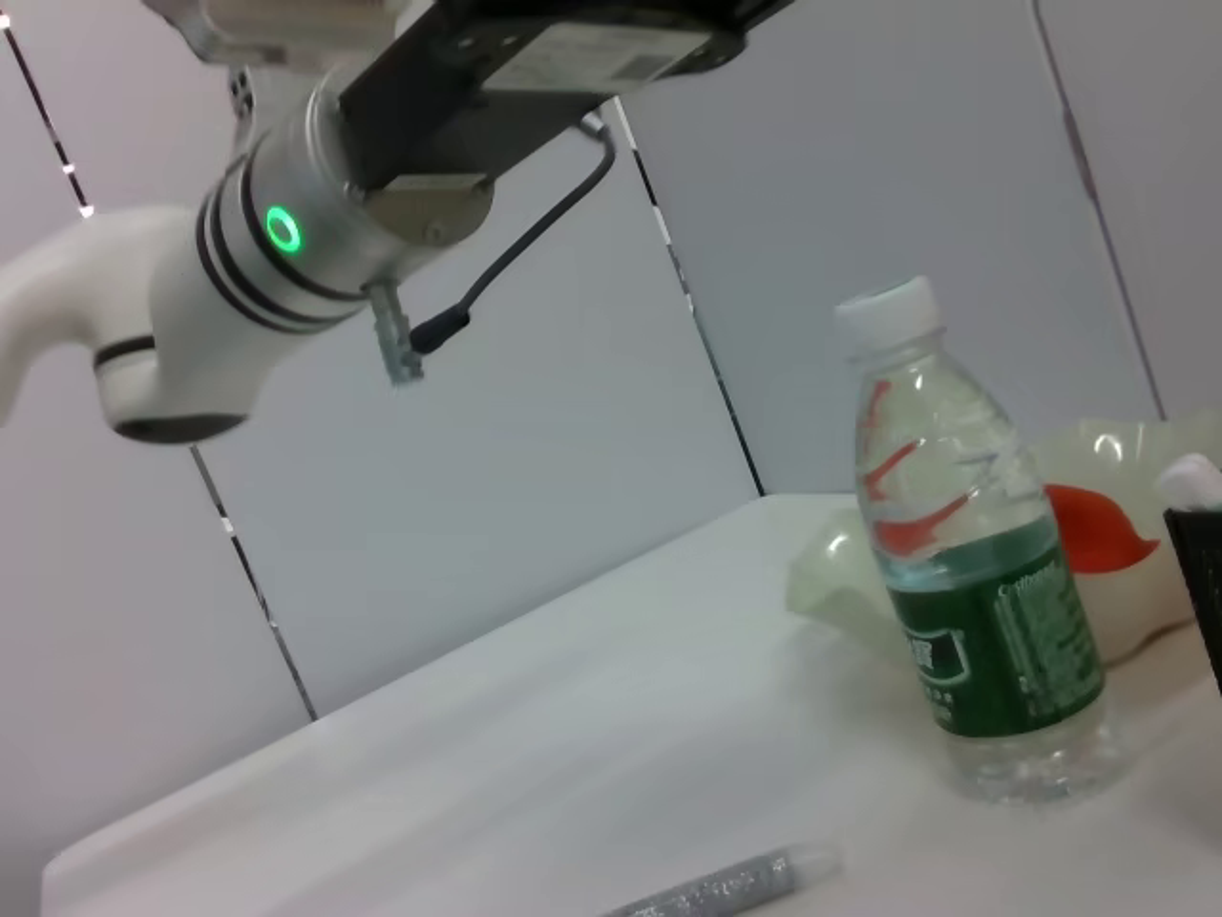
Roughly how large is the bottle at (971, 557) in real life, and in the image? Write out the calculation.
Real size ≈ 17.6 cm
Edge pixels: (882, 295), (1054, 797)
Apparent size = √((1054 - 882)² + (797 - 295)²) = 531 px
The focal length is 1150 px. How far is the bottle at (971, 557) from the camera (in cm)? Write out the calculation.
Distance from the camera = focal length × real size / apparent size = 1150 × 17.6 / 531 = 38.1 cm
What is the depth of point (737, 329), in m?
0.912
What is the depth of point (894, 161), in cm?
70.3
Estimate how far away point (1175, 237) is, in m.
0.570
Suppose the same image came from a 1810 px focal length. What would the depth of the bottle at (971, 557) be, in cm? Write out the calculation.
Distance from the camera = focal length × real size / apparent size = 1810 × 17.6 / 531 = 60.0 cm
